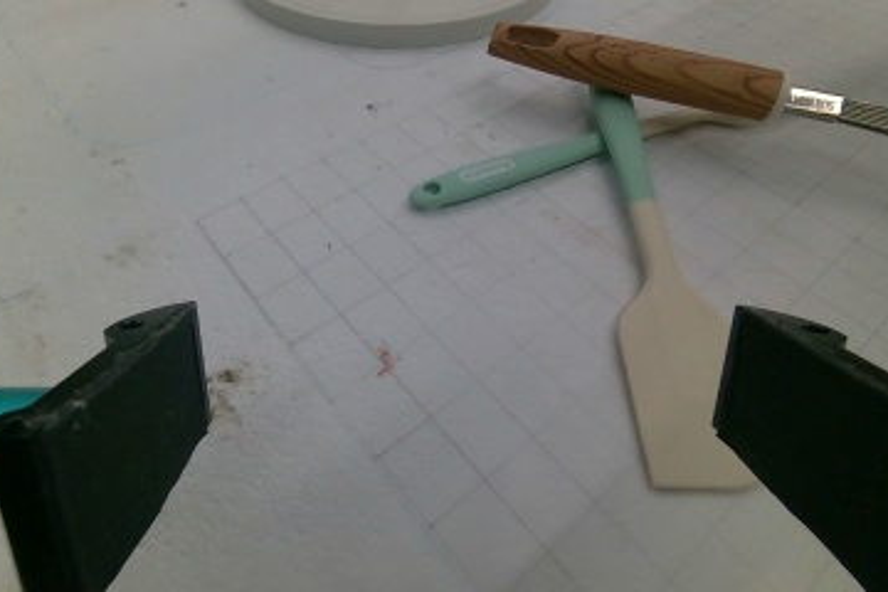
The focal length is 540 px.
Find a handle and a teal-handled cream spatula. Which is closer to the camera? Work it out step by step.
Handle: pixel (669, 75), depth ≈ 21.8 cm
Teal-handled cream spatula: pixel (674, 331), depth ≈ 17.5 cm
Compare the depths: 17.5 < 21.8
Answer: teal-handled cream spatula
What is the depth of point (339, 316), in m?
0.182
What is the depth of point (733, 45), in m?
0.292
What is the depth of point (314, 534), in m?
0.141
